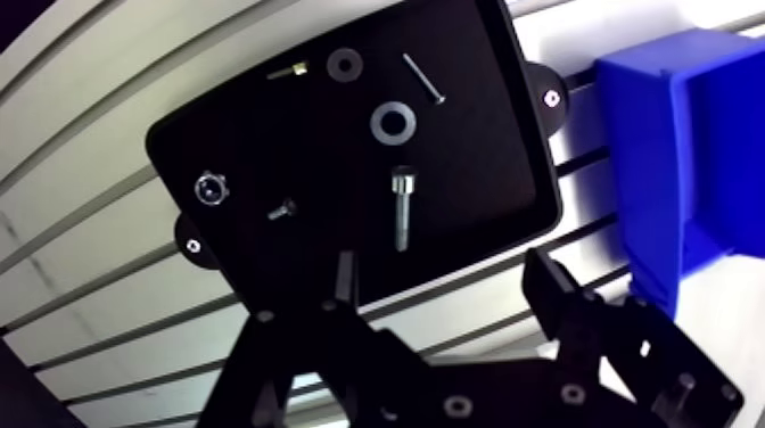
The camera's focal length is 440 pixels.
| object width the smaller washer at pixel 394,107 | 24 mm |
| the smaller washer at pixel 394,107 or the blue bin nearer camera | The smaller washer |
